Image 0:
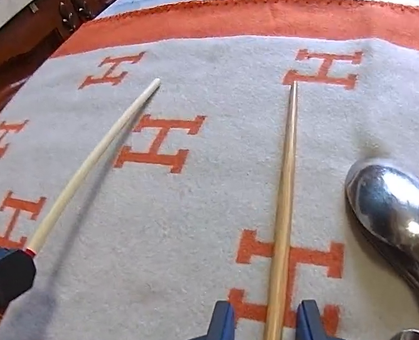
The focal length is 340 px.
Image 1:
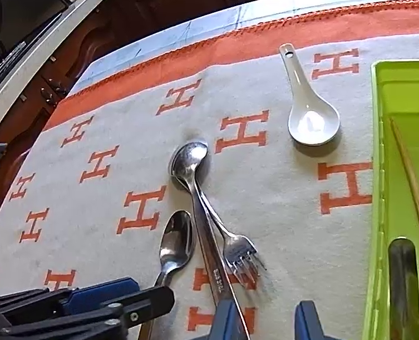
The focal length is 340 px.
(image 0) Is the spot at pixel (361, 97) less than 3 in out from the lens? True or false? false
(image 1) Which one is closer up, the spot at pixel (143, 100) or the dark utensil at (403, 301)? That's the dark utensil at (403, 301).
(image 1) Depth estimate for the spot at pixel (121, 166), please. 13.6 in, roughly.
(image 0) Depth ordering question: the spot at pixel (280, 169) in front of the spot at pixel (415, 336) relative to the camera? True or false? false
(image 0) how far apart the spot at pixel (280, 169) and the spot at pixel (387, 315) Looks like 3.4 in.
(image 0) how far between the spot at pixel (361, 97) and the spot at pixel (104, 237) 6.4 in or so.
